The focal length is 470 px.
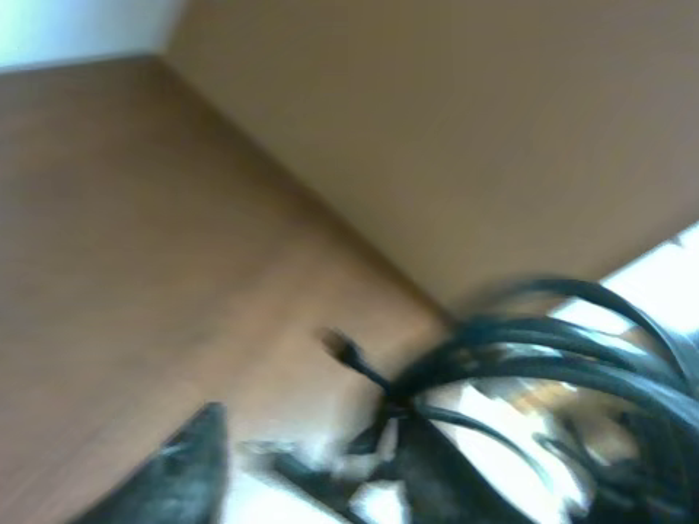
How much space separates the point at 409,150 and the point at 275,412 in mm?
490

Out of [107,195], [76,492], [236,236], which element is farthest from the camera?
[236,236]

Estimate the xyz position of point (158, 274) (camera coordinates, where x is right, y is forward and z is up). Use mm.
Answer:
(-221, 532, -14)

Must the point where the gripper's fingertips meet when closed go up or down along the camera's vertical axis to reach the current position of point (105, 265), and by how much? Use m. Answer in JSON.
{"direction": "up", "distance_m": 0.030}

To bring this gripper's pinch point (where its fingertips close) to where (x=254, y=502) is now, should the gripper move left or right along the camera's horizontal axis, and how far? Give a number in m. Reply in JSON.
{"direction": "left", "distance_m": 0.083}

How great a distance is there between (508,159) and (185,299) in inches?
21.14

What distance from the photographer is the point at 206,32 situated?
0.819 m

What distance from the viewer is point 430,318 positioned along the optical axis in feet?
2.813

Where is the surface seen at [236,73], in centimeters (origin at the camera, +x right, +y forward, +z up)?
(-20.3, 83.5, 33.8)

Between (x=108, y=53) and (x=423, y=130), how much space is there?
1.717 ft

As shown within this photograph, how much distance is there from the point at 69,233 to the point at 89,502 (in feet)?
0.905

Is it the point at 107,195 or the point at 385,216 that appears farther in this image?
the point at 385,216

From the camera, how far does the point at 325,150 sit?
33.35 inches

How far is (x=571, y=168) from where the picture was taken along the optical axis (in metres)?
0.741

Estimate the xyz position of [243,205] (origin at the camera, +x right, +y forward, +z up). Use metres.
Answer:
(-0.163, 0.719, 0.086)

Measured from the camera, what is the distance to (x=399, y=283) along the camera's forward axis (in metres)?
0.869

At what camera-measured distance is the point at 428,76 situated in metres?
0.747

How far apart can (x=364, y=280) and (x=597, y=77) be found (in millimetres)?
450

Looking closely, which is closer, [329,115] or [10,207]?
[10,207]

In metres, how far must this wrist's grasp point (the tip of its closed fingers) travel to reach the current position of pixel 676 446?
0.158

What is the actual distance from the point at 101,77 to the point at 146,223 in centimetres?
29.2

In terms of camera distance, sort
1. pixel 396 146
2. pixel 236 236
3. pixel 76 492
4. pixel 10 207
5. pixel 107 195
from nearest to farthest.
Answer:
pixel 76 492 → pixel 10 207 → pixel 107 195 → pixel 236 236 → pixel 396 146

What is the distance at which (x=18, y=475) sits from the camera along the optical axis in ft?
1.088

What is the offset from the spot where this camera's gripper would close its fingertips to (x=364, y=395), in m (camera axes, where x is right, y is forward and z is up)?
(0.026, 0.528, -0.141)

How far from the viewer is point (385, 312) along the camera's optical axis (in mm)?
776

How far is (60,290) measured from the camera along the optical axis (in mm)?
443

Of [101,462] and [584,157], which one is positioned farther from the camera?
[584,157]
